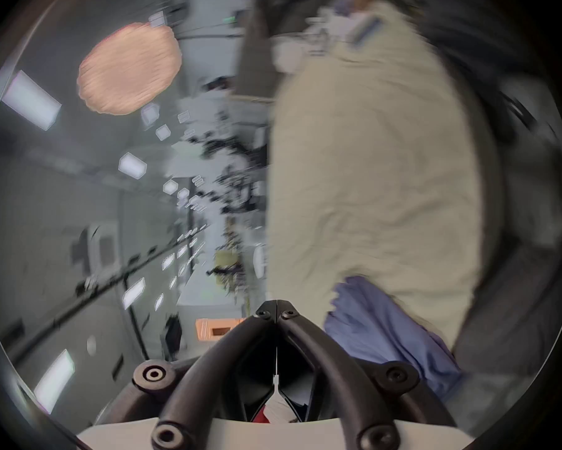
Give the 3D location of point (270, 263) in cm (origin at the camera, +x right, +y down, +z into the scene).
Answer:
(-6.7, 24.4, 108.9)

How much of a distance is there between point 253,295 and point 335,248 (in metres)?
5.436

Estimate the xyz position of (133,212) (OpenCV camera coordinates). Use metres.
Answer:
(-5.885, -0.514, 5.385)

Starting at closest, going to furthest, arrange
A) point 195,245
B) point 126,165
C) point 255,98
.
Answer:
point 255,98 → point 126,165 → point 195,245

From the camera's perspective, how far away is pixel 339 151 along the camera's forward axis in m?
0.411

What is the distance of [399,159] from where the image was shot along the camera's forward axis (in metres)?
0.245

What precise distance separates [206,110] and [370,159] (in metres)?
3.438

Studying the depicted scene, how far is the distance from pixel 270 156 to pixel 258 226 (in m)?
3.245

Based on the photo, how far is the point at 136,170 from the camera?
3.612 metres

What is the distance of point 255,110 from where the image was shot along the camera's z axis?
9.269 feet

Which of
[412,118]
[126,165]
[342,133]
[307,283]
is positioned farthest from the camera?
[126,165]

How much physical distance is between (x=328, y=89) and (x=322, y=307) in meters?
0.664

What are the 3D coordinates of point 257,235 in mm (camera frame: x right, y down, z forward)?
(-610, 276, 4487)

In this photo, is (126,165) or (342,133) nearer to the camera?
(342,133)

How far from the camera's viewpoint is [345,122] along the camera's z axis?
1.240 ft

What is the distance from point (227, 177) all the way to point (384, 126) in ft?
14.449

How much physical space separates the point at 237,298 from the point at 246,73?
7.179 meters

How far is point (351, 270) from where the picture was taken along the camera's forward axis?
0.375 metres

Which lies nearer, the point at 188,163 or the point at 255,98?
the point at 255,98

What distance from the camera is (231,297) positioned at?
6.823 meters

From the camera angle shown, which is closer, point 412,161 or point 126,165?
point 412,161

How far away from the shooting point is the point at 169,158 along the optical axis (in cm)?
525.1

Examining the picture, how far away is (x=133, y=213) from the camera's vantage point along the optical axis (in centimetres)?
538.8
